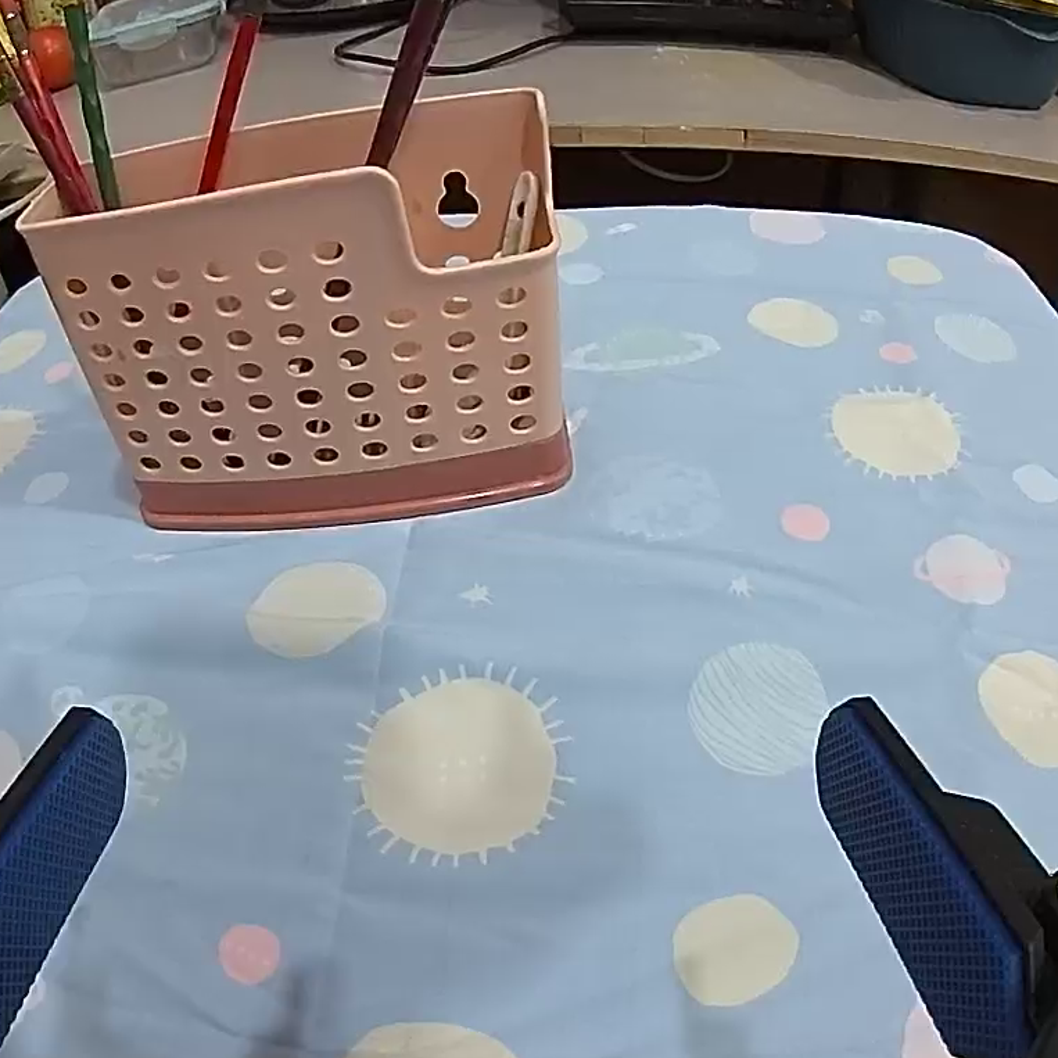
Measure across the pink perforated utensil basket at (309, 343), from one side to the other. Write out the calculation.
Actual size ~ 15.9 cm
Edges: (275, 122), (332, 523)
Size in the image = sqrt((332 - 275)**2 + (523 - 122)**2) = 405 px
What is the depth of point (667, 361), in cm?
39.9
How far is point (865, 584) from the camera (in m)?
0.292
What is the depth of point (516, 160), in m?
0.308
